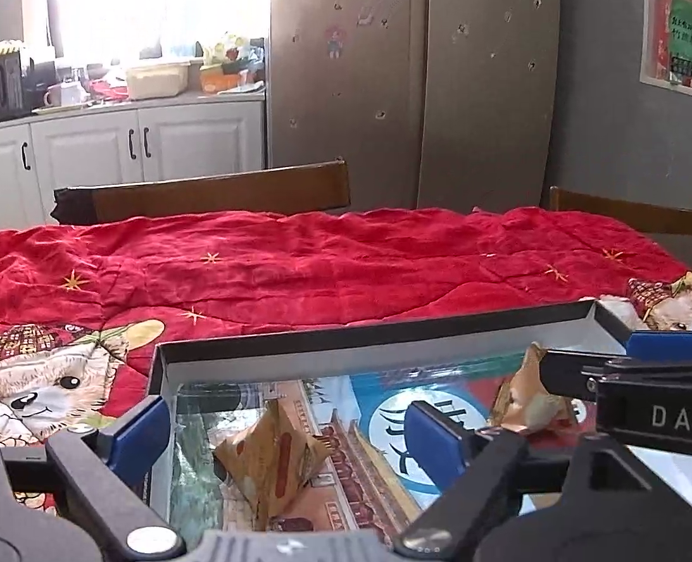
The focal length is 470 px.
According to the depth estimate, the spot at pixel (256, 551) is 6 cm from the camera.
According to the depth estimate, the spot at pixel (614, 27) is 110 cm from the camera.
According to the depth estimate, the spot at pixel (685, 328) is 37 cm from the camera.
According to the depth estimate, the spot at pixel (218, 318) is 36 cm from the camera.
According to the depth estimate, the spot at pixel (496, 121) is 137 cm from the camera.
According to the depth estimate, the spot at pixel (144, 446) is 12 cm from the camera.
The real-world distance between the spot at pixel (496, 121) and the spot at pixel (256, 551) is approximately 150 cm.
